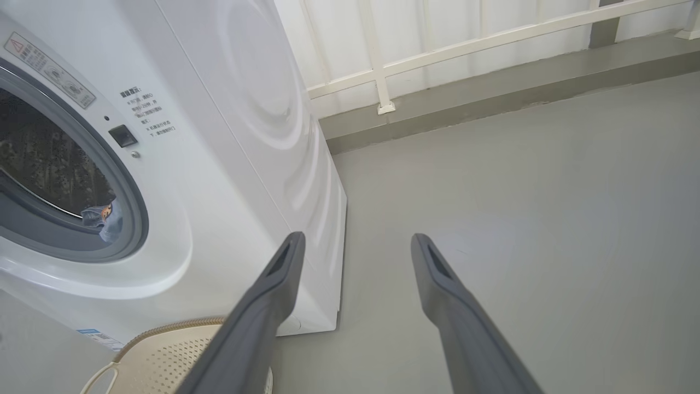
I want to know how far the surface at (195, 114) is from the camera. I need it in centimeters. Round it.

23 centimeters

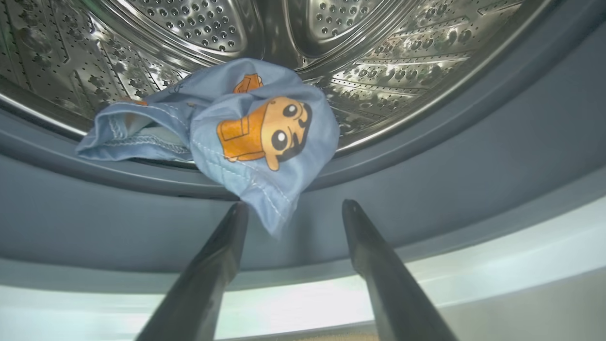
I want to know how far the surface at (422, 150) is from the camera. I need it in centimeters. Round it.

14 centimeters

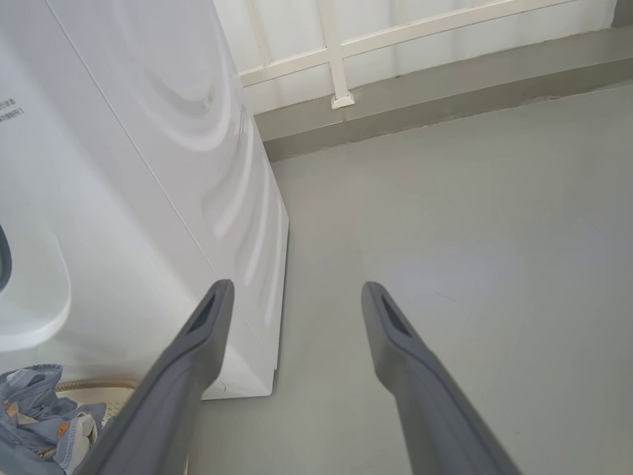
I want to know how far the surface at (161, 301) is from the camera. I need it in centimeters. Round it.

26 centimeters

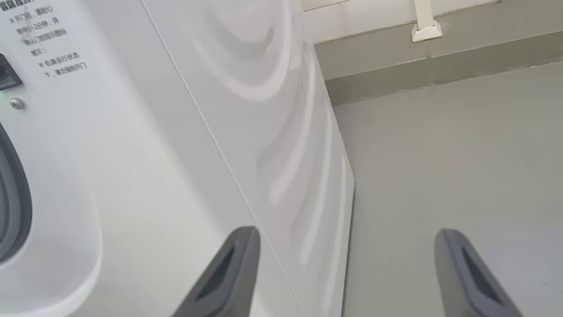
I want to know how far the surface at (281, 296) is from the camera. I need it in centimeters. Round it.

36 centimeters

